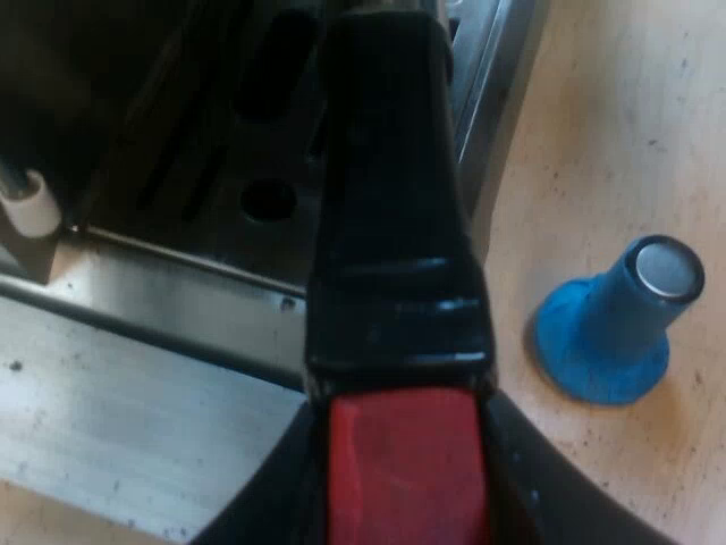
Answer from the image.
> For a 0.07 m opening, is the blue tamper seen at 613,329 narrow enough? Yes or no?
yes
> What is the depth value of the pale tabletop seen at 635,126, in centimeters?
31.9 cm
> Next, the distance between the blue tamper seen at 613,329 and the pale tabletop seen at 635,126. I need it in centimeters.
13.2 cm
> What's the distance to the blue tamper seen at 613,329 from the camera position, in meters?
0.230 m
